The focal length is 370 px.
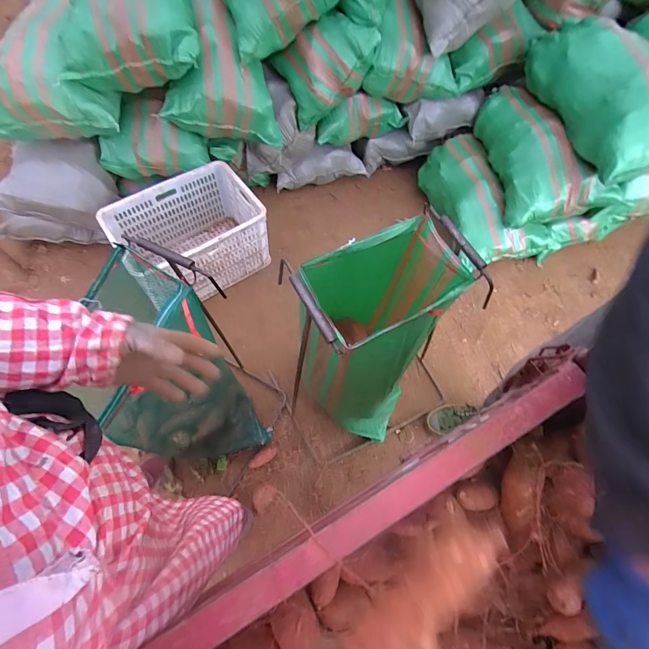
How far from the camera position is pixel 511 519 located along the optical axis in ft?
1.81

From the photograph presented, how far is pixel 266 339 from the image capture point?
4.947 feet

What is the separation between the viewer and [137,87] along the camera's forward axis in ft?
4.20

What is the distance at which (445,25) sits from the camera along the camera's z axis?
1.28 meters

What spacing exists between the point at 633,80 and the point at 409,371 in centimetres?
116.5

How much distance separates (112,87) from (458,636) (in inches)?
66.65

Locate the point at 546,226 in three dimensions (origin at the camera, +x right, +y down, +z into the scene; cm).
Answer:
(93.3, -41.1, 155.1)

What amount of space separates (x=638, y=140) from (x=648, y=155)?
6.7 cm

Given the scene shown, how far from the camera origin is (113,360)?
39.5 cm

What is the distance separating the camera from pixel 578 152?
4.361 ft

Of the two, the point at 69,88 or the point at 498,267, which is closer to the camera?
the point at 69,88

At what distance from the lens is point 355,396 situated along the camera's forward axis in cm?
96.5

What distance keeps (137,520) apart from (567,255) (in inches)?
75.34

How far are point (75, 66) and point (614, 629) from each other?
1720 millimetres

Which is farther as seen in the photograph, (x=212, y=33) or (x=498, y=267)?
(x=498, y=267)

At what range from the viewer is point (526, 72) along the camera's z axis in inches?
59.94

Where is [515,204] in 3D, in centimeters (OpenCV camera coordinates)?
(74.7, -46.9, 144.2)

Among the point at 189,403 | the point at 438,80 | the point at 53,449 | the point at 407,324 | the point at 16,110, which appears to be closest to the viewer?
the point at 53,449

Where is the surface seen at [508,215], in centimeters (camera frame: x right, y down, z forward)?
(71.1, -42.3, 142.8)

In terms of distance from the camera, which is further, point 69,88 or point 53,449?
point 69,88

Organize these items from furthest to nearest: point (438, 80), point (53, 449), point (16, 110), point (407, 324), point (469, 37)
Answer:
1. point (438, 80)
2. point (469, 37)
3. point (16, 110)
4. point (407, 324)
5. point (53, 449)

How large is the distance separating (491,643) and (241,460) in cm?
89.2

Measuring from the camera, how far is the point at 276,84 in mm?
1501
